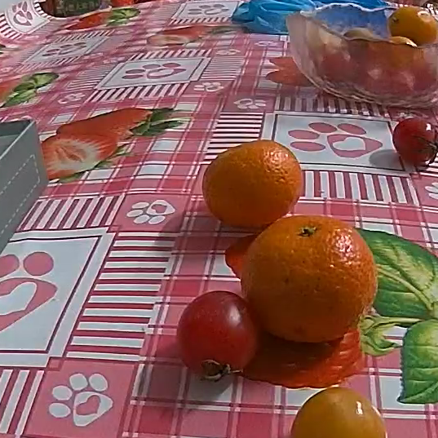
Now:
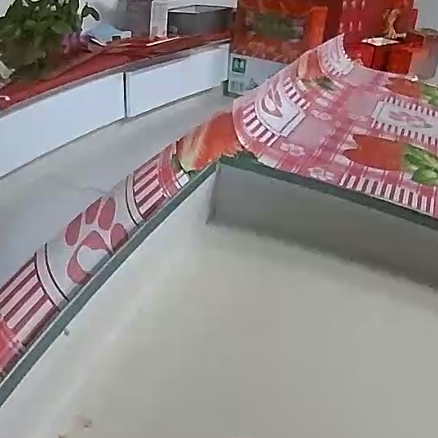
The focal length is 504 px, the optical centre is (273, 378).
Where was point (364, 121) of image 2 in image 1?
[6, 71]
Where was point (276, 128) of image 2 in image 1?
out of view
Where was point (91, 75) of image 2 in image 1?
out of view
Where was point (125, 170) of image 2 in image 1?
out of view
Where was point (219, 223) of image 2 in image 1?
out of view
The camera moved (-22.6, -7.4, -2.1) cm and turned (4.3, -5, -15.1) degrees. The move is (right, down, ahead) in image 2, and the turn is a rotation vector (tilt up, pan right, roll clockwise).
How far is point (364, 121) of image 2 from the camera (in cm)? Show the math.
In image 1: (6, 71)
Lens distortion: too large to triangulate
Depth ≈ 42.8 cm
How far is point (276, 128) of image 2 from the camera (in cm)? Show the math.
In image 1: out of view, so can't triangulate
Depth ≈ 36.8 cm
